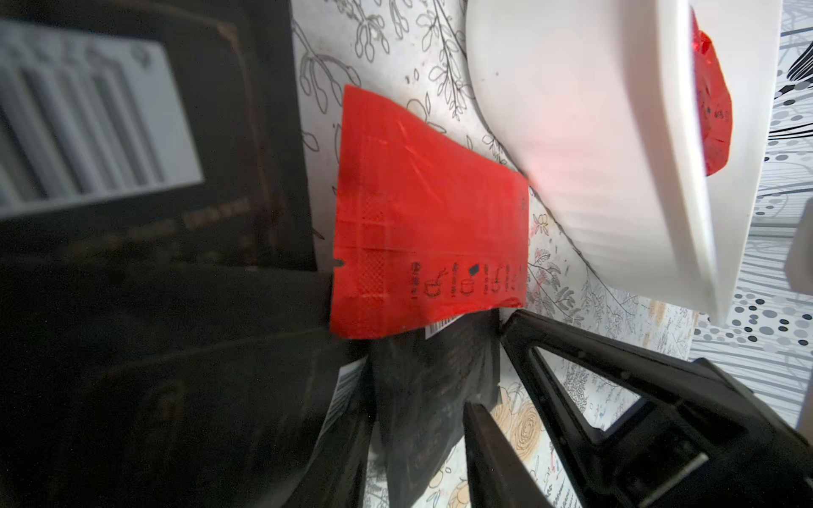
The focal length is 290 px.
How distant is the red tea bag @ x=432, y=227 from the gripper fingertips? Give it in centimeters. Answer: 6.0 centimeters
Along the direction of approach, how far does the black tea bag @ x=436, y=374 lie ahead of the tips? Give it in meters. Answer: 0.011 meters
